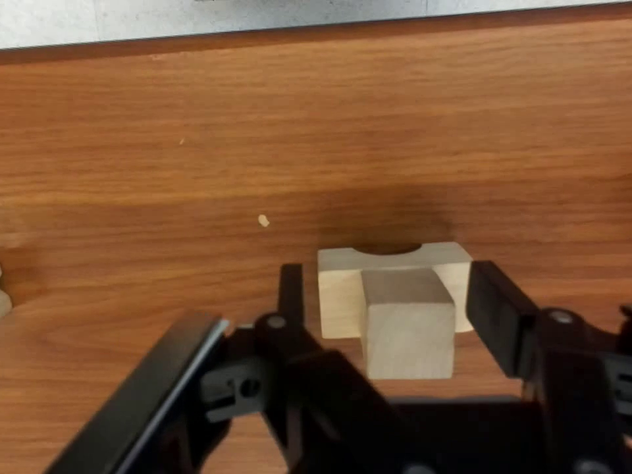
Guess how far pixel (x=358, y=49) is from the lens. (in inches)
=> 7.5 in
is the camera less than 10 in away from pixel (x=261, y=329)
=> yes
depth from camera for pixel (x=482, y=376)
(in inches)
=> 9.0 in
